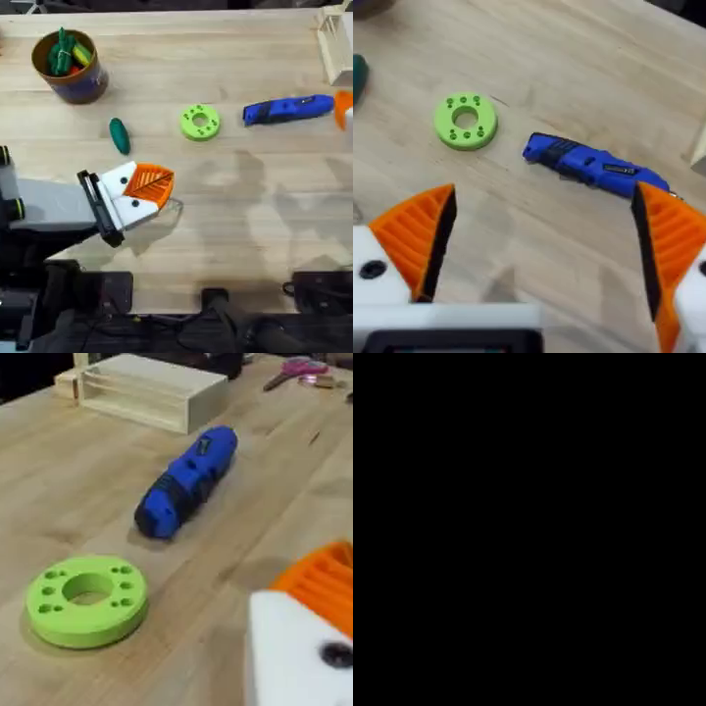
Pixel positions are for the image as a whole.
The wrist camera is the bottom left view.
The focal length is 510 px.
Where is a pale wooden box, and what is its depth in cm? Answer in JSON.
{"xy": [146, 388], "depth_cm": 70.5}
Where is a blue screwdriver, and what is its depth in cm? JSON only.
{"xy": [189, 482], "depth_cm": 50.2}
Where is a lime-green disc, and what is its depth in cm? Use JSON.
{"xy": [87, 600], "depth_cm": 40.0}
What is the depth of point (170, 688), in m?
0.340
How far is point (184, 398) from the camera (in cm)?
66.2
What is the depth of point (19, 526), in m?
0.486
